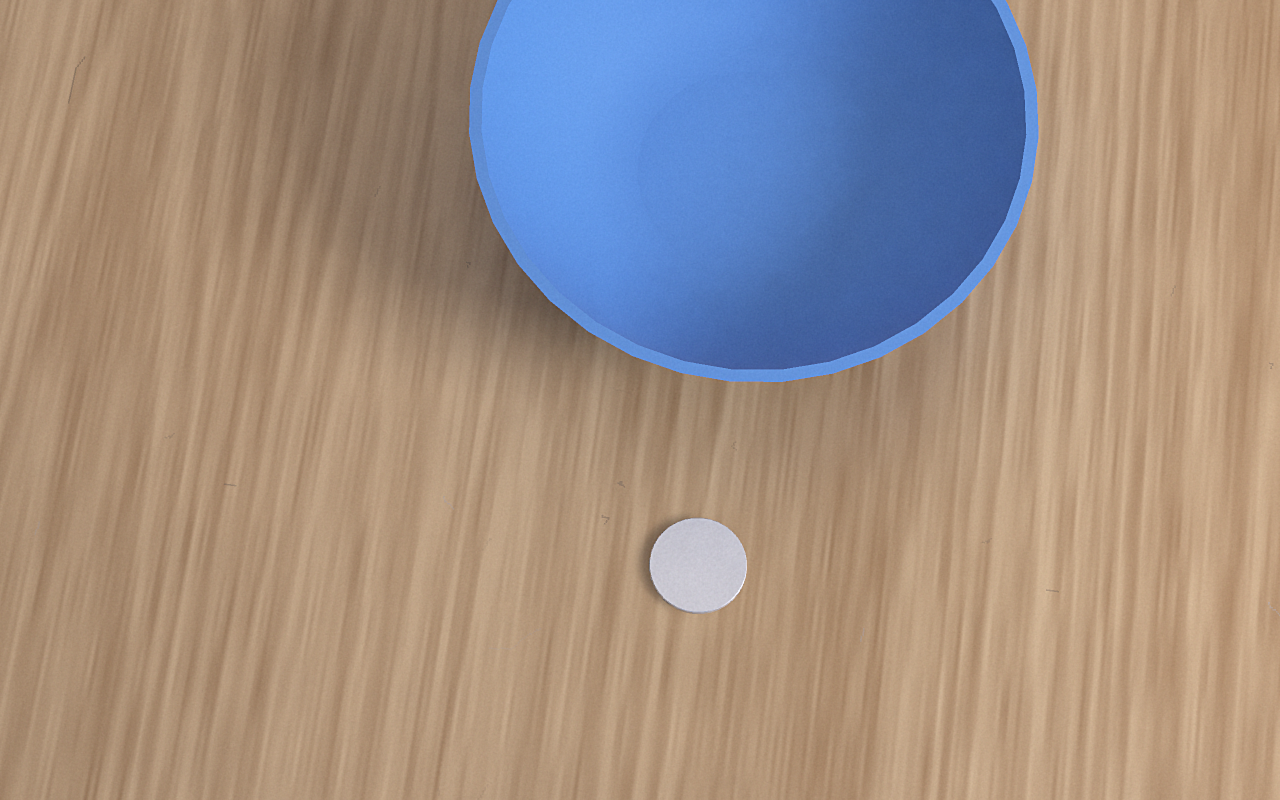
[INFO] the coin seen at 698,565 camera distance (centimeters): 67.3
[INFO] distance camera to point 931,55 (centimeters): 69.6
[INFO] depth of the bowl seen at 754,170 (centimeters): 70.2
[INFO] point 610,50 range from camera (centimeters): 70.4
